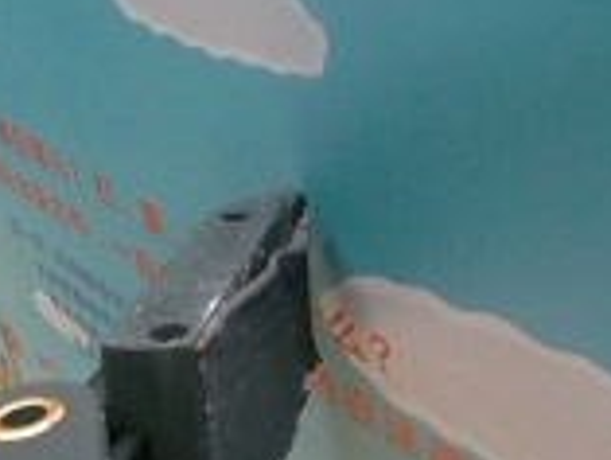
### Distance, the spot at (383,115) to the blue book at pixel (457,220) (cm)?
Approximately 1.2cm.

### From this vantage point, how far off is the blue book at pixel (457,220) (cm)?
About 7.7cm from the camera.

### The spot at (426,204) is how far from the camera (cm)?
7.9cm, roughly.

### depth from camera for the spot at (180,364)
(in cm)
Depth: 7.4cm.

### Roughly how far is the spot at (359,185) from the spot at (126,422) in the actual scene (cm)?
Close to 3.1cm.

